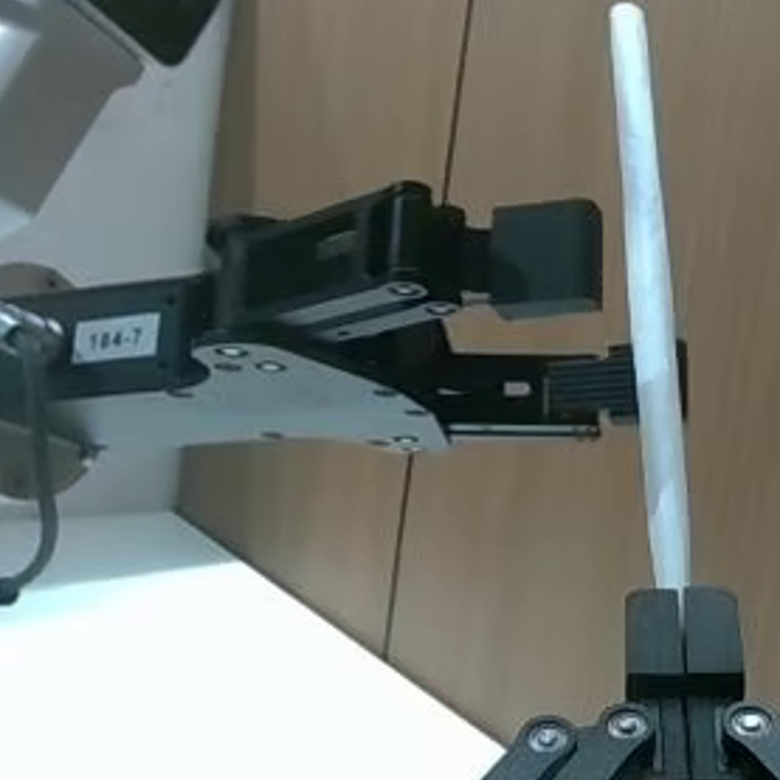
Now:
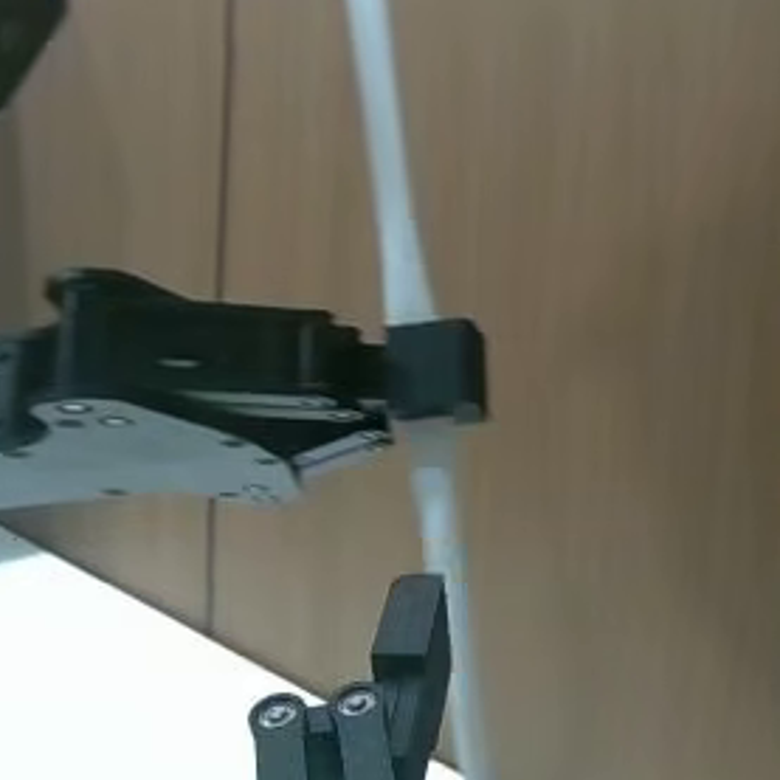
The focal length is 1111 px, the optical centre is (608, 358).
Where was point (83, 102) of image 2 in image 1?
[316, 141]
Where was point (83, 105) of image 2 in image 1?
[315, 144]
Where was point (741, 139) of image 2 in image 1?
out of view
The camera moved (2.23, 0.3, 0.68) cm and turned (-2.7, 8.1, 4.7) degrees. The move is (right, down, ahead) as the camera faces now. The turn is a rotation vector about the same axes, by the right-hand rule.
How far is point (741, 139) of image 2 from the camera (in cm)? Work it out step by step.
In image 1: out of view, so can't triangulate
Estimated depth: about 46.9 cm
